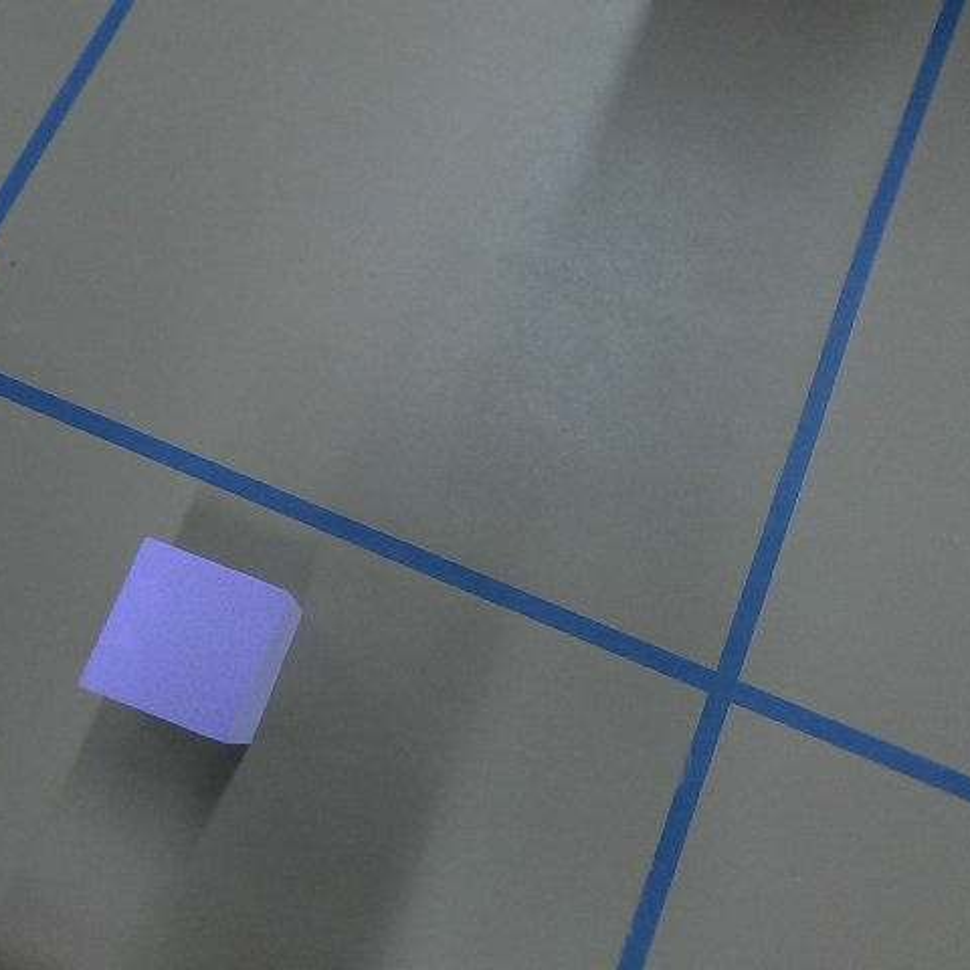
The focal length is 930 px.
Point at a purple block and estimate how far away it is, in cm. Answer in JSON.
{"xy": [197, 637], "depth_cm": 35.0}
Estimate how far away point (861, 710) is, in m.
0.41
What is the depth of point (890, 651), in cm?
41.1
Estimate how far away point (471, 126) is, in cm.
47.5
